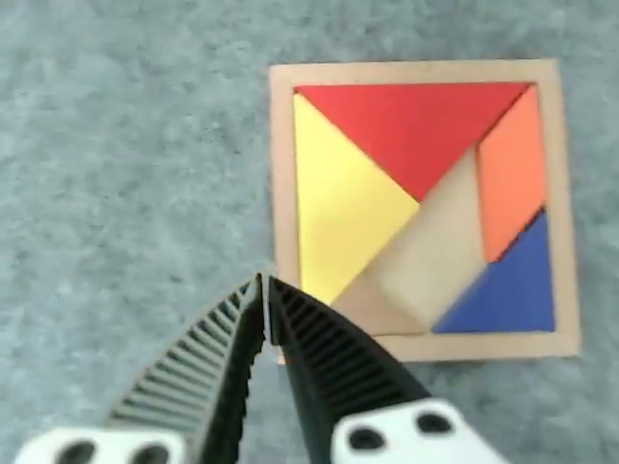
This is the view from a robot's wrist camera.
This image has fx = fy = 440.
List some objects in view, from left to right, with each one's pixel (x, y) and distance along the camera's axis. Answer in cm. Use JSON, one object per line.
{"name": "yellow triangle block", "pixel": [349, 208], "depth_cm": 17.5}
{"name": "red triangle block", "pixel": [415, 133], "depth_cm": 17.7}
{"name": "wooden puzzle tray", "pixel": [427, 204], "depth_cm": 18.2}
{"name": "orange parallelogram block", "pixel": [511, 167], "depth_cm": 17.9}
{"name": "blue triangle block", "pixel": [514, 294], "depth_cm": 17.6}

